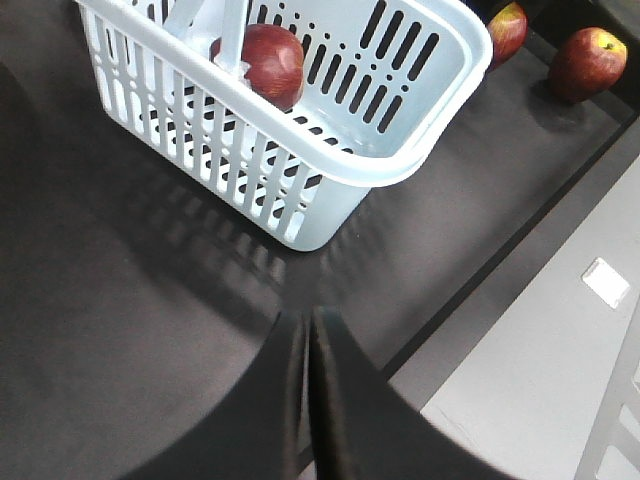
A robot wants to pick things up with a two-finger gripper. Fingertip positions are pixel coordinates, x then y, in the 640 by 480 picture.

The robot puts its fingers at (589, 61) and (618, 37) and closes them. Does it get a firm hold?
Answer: No

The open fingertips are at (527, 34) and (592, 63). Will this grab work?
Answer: No

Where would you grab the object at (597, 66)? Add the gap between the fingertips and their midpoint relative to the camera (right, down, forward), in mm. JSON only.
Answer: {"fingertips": [[565, 54], [623, 75]], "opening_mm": 83, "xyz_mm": [321, -169, 558]}

